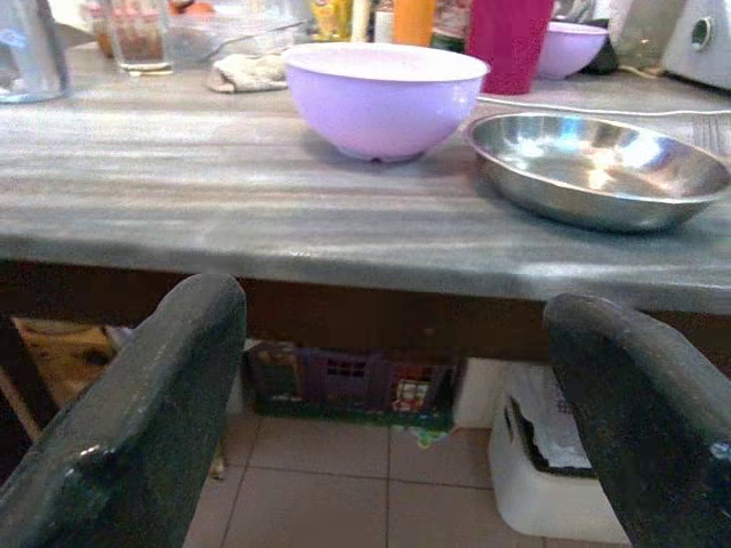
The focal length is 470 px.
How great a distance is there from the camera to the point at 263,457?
933 millimetres

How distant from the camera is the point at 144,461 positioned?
0.189ft

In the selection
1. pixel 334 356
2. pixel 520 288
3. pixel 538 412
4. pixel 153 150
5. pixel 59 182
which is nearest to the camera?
pixel 520 288

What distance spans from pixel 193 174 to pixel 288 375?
745 mm

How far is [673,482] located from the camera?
64 millimetres

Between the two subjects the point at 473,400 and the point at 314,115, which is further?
the point at 473,400

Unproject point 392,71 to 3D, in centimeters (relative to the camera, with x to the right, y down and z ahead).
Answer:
(2.0, -16.5, 37.4)

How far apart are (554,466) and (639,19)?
0.715 m

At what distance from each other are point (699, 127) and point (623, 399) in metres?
0.510

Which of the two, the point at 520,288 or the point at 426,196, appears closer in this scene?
the point at 520,288

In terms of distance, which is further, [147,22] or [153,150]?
[147,22]

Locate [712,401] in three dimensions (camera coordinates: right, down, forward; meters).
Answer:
(0.046, 0.017, 0.061)

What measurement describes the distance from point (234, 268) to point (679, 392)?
193 millimetres

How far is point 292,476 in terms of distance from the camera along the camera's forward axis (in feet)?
2.964

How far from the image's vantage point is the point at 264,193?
275 mm

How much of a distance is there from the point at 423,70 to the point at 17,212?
0.950ft

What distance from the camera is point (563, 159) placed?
0.327 m

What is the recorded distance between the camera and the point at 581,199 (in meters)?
0.235

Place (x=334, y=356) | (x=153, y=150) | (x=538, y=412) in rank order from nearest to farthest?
(x=153, y=150), (x=538, y=412), (x=334, y=356)

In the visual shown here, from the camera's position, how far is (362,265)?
0.731ft

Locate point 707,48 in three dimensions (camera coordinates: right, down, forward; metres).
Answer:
(0.448, -0.298, 0.607)

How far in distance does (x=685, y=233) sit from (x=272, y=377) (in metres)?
0.854

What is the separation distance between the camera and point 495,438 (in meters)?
0.850
